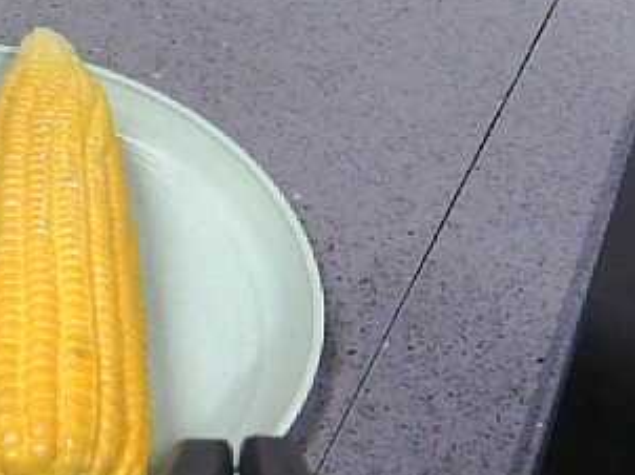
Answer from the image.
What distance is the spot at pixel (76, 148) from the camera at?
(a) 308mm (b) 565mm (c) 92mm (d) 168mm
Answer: a
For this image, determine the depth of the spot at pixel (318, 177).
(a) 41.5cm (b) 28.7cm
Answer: a
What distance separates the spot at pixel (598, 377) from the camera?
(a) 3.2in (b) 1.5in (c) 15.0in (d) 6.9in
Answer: c
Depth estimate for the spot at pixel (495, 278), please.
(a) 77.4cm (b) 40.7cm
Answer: b
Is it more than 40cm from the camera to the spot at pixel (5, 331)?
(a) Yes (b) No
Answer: b
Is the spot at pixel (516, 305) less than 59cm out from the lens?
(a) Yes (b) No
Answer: a
